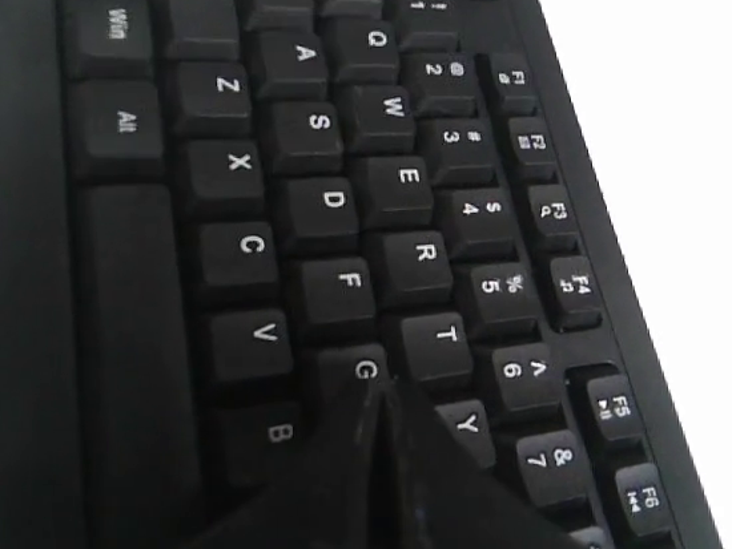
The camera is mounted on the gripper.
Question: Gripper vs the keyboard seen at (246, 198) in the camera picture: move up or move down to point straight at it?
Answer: up

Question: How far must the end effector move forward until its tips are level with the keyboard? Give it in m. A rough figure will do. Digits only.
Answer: 0.03

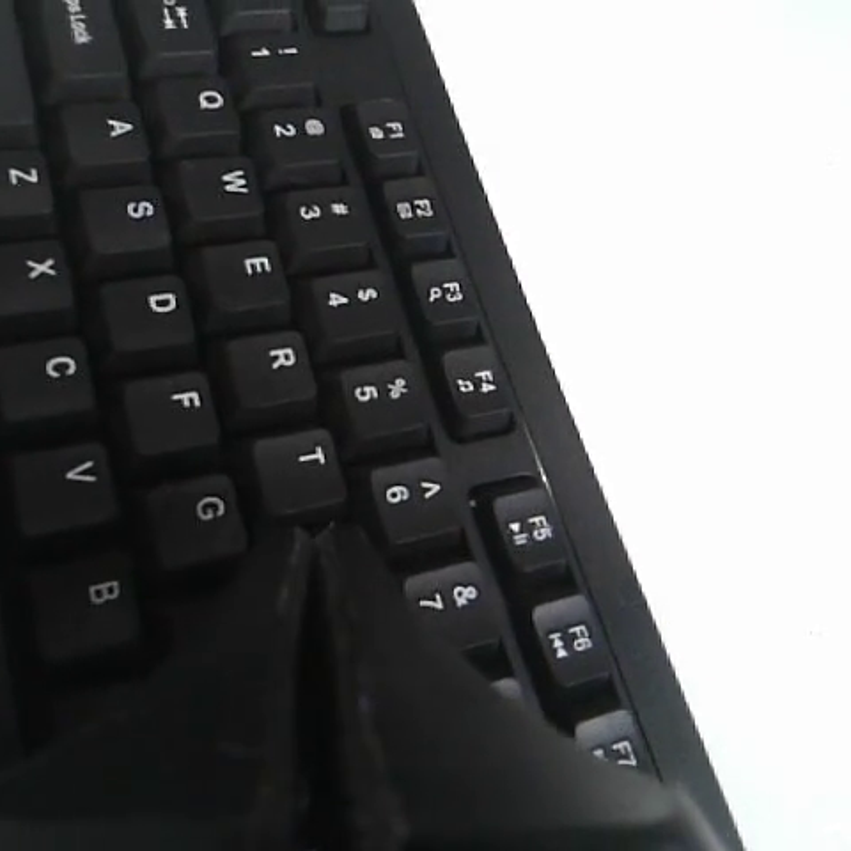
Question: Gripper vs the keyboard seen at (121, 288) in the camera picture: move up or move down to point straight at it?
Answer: up

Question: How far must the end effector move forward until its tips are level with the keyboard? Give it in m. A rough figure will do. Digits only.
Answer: 0.05

